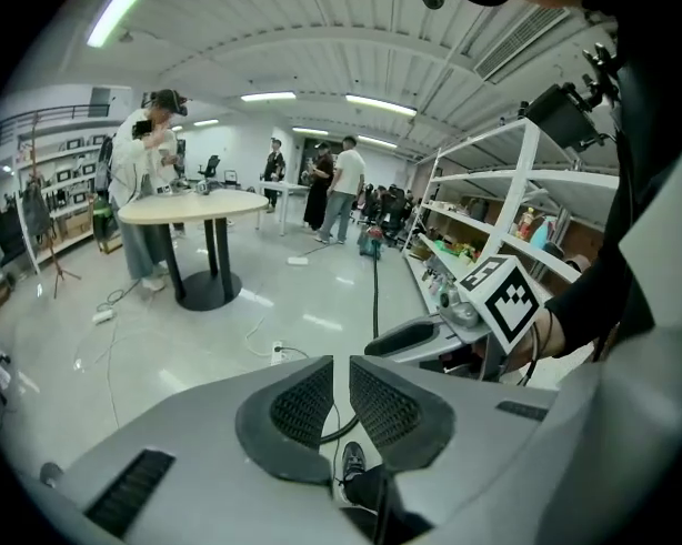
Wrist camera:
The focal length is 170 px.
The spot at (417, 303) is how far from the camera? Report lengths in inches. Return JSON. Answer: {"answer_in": 73.8}
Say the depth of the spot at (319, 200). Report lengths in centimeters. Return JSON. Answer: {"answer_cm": 285.2}
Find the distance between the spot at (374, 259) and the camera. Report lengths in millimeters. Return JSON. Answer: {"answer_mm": 2476}
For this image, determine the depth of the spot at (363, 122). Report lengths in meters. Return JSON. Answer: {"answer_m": 4.083}
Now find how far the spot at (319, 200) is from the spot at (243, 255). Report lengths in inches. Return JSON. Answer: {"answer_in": 65.8}
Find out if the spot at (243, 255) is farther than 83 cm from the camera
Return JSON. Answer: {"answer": true}
